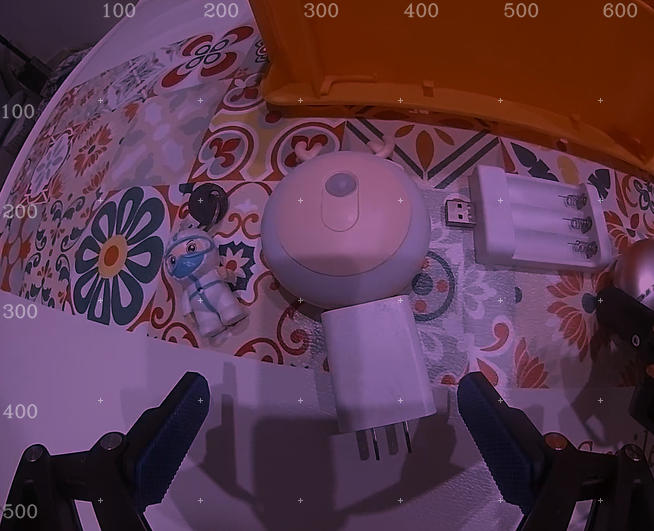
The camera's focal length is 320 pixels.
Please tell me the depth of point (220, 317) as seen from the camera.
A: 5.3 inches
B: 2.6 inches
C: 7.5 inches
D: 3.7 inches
A: 5.3 inches
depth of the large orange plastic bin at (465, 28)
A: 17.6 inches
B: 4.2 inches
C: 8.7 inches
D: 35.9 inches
B: 4.2 inches
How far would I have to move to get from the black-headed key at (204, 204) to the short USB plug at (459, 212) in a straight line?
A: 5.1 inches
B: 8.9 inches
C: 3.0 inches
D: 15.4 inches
A: 5.1 inches
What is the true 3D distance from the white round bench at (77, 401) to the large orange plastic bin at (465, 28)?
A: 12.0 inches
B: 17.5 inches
A: 12.0 inches
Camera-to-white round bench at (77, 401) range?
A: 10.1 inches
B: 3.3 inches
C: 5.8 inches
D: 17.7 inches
C: 5.8 inches
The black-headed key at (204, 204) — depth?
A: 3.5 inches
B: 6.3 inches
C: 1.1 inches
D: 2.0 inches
B: 6.3 inches
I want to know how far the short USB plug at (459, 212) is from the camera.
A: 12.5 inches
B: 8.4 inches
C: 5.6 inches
C: 5.6 inches
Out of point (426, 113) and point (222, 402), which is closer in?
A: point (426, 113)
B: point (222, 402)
B: point (222, 402)
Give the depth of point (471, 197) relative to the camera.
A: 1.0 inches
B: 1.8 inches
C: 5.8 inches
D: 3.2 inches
C: 5.8 inches
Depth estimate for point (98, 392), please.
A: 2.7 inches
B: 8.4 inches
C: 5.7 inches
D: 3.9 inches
C: 5.7 inches
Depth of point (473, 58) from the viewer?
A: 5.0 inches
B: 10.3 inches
A: 5.0 inches
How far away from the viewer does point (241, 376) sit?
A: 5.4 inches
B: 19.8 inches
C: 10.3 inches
A: 5.4 inches
